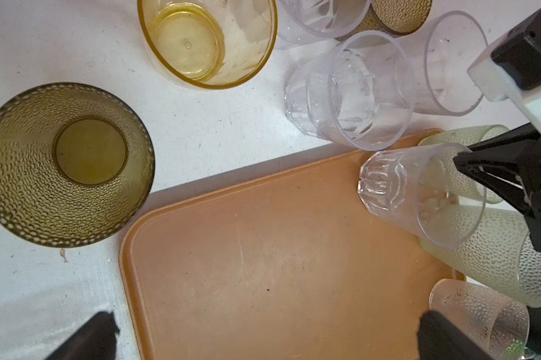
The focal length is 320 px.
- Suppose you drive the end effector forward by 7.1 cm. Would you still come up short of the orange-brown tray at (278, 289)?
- yes
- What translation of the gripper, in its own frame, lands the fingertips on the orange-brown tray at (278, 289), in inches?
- 0.6 in right, 6.6 in down, 6.4 in forward
